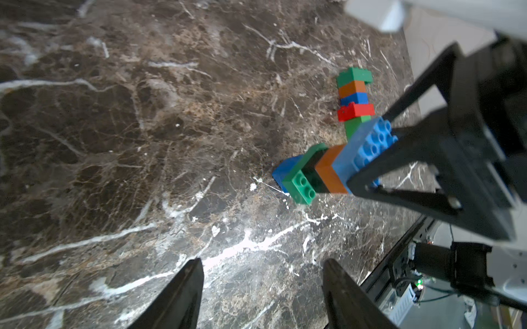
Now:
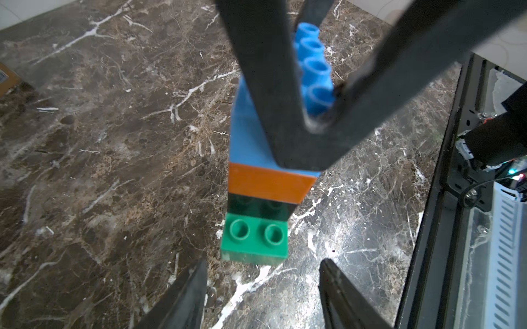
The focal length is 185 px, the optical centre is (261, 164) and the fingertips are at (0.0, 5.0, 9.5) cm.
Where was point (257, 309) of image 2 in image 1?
[248, 267]
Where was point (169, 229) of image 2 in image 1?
[218, 150]
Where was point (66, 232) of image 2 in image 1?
[122, 68]
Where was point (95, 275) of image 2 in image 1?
[132, 137]
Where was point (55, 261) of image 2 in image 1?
[96, 88]
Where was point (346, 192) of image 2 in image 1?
[342, 225]
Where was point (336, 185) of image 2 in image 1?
[340, 215]
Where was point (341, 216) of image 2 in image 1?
[331, 239]
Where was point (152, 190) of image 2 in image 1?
[221, 102]
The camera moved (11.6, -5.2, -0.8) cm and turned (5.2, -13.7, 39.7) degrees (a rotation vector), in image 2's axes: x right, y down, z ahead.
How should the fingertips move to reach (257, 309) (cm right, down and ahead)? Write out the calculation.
In image 1: (248, 267)
Lens distortion: small
Corrected for the turn = (248, 267) rotated by (-5.2, 13.7, -39.7) degrees = (373, 263)
Shift in x = 373 - 257 = 116 px
Pixels from centre = 373 - 261 = 112 px
Depth = (focal length × move right - pixels from centre × move ahead) / shift = (185 × 11.6 - 112 × (-0.8)) / 116 = (2146 - (-89.6)) / 116 = 2235.6 / 116 = 19.3 cm
Right of the camera ≈ -0.4 cm
Down from the camera ≈ 14.2 cm
From the fingertips = (right, down, depth) - fingertips = (-0.4, 14.2, 19.3) - (0.0, 5.0, 9.5) = (-0.4, 9.2, 9.8) cm
Between the fingers? no
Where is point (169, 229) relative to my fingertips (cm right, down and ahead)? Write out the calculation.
In image 1: (218, 150)
Lens distortion: small
Corrected for the turn = (218, 150) rotated by (-5.2, 13.7, -39.7) degrees = (266, 181)
Shift in x = 266 - 169 = 97 px
Pixels from centre = 266 - 261 = 5 px
Depth = (focal length × move right - pixels from centre × move ahead) / shift = (185 × 11.6 - 5 × (-0.8)) / 97 = (2146 - (-4)) / 97 = 2150 / 97 = 22.2 cm
Right of the camera ≈ -11.0 cm
Down from the camera ≈ 7.3 cm
From the fingertips = (right, down, depth) - fingertips = (-11.0, 7.3, 22.2) - (0.0, 5.0, 9.5) = (-11.0, 2.3, 12.7) cm
Between the fingers? no
